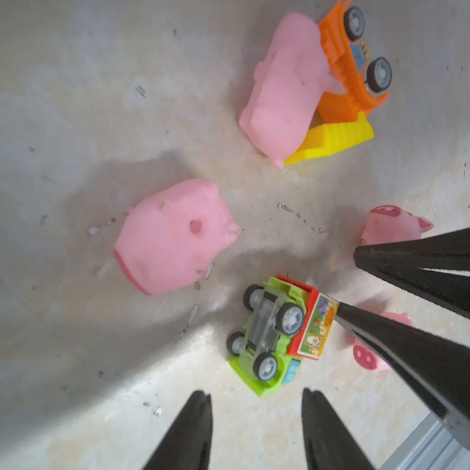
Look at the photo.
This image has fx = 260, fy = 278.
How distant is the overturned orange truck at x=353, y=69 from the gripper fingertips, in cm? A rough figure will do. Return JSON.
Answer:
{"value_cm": 13}
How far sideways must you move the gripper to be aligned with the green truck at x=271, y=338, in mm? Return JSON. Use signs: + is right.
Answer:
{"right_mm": 10}
